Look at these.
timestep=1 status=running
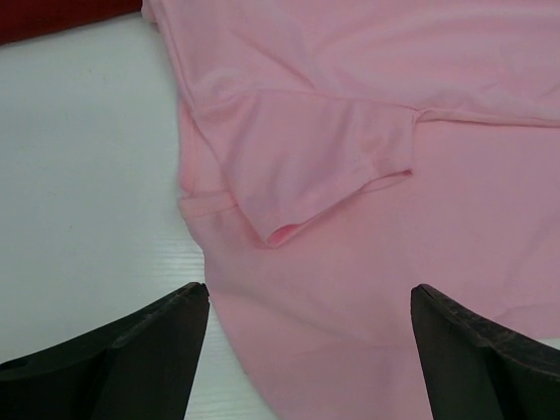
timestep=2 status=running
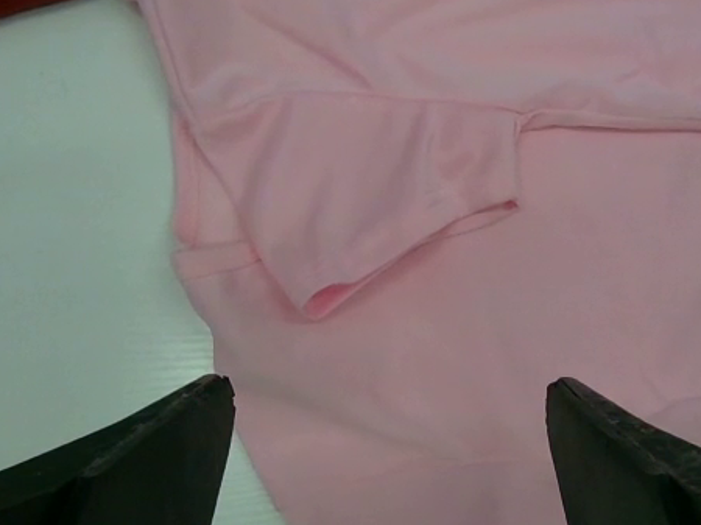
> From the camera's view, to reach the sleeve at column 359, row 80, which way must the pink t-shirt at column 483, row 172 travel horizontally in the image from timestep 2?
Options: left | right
left
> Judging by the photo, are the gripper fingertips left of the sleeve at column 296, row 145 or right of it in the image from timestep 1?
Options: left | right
right
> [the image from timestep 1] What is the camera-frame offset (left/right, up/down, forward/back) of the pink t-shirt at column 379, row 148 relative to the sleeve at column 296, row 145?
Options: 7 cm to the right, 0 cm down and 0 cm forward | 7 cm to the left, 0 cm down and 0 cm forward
7 cm to the right, 0 cm down and 0 cm forward
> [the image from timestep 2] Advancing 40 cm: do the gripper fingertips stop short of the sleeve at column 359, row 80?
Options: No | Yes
No
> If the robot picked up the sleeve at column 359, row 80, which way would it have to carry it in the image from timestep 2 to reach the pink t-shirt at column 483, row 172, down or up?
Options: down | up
down
